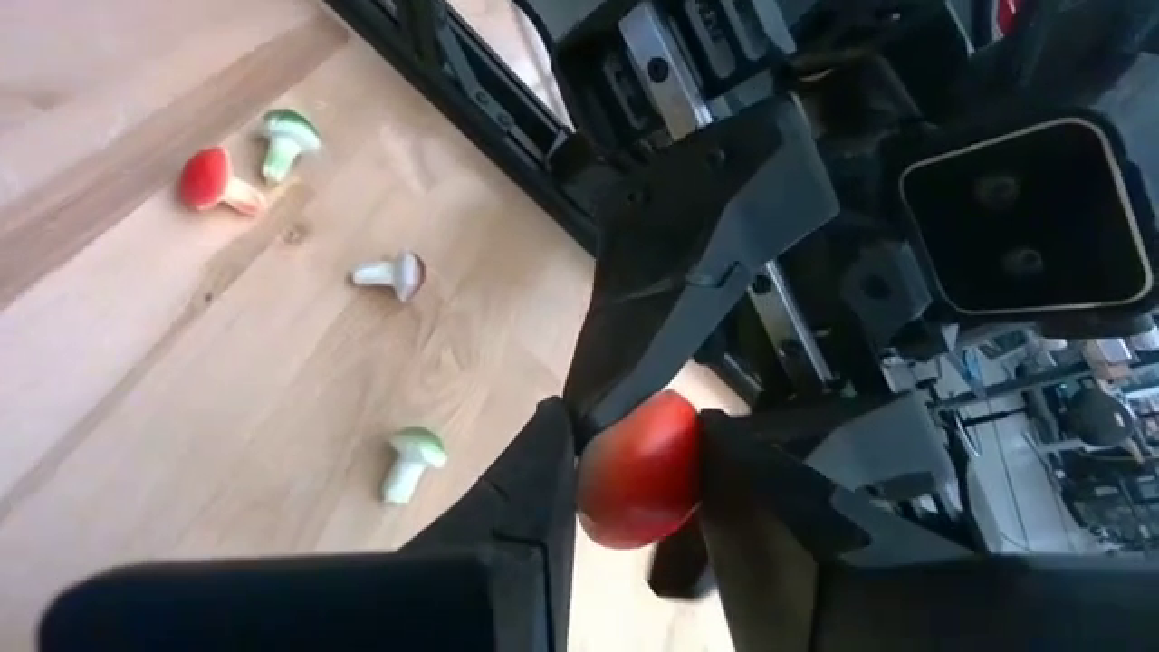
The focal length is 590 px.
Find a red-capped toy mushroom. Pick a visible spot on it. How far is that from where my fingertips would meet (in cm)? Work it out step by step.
Where the fingertips would meet: pixel (642, 430), depth ≈ 10.9 cm
Red-capped toy mushroom: pixel (210, 187), depth ≈ 25.6 cm
Ahead = object depth - fingertip depth = 25.6 - 10.9 = 14.7 cm
Right of the fingertips ≈ -17.4 cm
Down from the fingertips ≈ -8.1 cm
Straight-line distance = √(ahead² + right² + down²) = √(14.7² + (-17.4)² + (-8.1)²) = 24.2 cm
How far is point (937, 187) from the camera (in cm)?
14.6
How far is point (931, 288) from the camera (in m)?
0.155
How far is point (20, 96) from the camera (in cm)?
23.4
